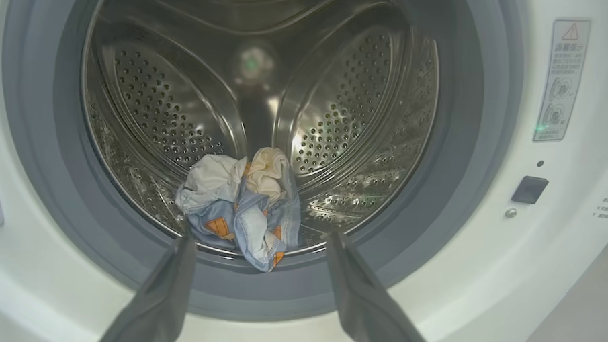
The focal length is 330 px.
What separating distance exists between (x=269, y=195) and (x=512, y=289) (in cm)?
25.4

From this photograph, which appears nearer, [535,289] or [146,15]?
[535,289]

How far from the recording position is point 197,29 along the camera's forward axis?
44.9 cm

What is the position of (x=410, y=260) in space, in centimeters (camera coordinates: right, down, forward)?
(9.0, 7.6, 28.4)

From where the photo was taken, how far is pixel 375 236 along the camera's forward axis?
315 millimetres

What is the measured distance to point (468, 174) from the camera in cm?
24.8

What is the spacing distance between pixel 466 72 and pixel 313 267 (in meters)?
0.215

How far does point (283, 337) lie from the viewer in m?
0.315

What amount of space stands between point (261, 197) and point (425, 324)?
21.3 cm

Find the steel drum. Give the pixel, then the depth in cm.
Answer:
[357, 104], 55.0 cm

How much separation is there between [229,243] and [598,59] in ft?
1.092

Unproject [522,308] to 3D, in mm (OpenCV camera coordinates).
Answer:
(203, 128, 315)

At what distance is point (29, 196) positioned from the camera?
19.5 cm

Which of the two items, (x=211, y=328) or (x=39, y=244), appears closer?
(x=39, y=244)

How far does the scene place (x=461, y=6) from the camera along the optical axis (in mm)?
193

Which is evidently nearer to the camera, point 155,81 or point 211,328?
point 211,328

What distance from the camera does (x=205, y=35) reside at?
17.85 inches

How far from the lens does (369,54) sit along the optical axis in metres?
0.505
